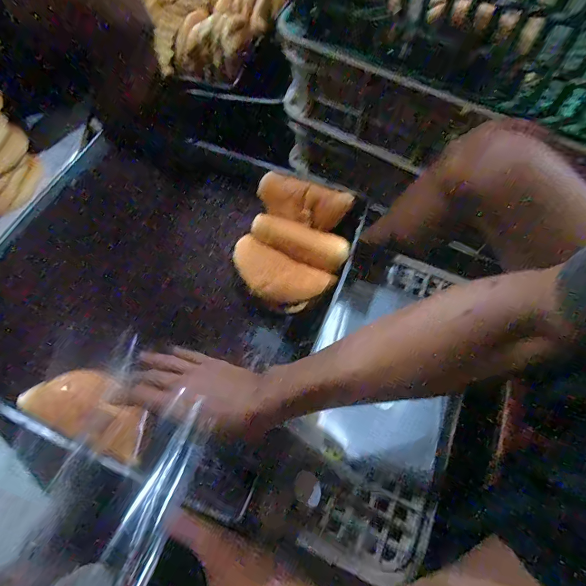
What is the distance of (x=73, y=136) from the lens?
0.586m

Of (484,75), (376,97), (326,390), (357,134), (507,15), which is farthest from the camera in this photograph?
(357,134)

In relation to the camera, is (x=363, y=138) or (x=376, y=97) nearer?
(x=376, y=97)

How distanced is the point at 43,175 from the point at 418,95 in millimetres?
572

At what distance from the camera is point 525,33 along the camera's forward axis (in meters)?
0.357

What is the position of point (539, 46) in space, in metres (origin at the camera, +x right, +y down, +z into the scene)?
(0.247, -0.247, 0.361)

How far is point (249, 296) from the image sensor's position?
51.2 cm

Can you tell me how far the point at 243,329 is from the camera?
1.652 ft

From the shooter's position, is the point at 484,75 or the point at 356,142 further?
the point at 356,142

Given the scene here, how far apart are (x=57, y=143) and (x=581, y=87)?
0.704 meters

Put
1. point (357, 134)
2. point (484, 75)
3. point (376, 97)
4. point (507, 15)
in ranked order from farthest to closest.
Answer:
point (357, 134) > point (376, 97) > point (484, 75) > point (507, 15)

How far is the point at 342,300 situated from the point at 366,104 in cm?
28.7

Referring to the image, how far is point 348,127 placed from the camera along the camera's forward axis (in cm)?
57.5

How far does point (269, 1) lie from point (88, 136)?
19.39 inches

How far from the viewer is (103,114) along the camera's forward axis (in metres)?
0.602

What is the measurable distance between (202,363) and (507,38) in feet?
1.509

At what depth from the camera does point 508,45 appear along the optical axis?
375 mm

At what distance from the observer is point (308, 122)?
1.999 feet

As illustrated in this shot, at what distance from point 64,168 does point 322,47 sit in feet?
1.461

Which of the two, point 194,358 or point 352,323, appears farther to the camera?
point 352,323

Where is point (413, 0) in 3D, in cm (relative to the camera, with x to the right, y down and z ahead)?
(13.4, -32.4, 39.9)

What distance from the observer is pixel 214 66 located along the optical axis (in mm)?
697

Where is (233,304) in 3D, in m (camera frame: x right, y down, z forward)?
(-0.084, 0.017, 0.511)
